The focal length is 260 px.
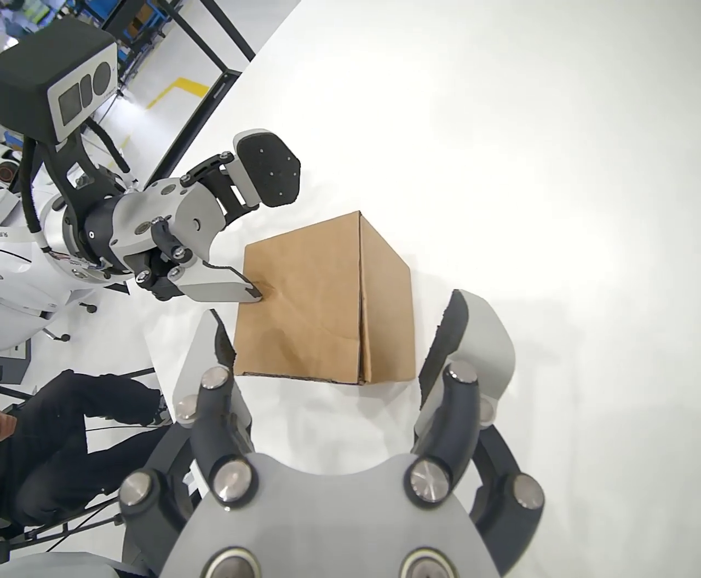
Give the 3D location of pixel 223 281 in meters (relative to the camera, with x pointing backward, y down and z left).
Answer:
(-0.145, -0.003, 0.062)

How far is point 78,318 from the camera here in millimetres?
1831

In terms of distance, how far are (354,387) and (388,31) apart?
393 millimetres

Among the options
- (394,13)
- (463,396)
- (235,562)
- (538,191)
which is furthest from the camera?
(394,13)

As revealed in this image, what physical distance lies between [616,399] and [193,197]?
0.283 metres

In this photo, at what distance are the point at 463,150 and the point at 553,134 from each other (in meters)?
0.063

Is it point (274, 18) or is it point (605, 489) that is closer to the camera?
point (605, 489)

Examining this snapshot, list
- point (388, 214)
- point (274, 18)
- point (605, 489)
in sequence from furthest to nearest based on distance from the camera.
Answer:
point (274, 18) → point (388, 214) → point (605, 489)

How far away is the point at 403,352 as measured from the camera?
16.4 cm

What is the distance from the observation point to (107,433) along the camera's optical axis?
1.144 meters

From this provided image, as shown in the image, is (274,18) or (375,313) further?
(274,18)

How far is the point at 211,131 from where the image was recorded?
413mm

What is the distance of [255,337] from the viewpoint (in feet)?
0.504

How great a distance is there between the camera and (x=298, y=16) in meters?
0.389

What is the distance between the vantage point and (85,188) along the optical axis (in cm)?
18.2

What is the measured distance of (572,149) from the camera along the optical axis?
168 mm

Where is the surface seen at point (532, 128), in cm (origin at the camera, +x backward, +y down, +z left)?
(-18.5, -12.1, -14.7)

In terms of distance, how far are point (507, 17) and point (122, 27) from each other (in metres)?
0.727

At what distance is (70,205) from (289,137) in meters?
0.228

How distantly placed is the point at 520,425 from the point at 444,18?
1.258ft

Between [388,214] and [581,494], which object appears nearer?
[581,494]

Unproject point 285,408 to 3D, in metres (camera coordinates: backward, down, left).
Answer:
(-0.222, 0.101, 0.043)

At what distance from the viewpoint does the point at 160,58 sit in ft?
7.987
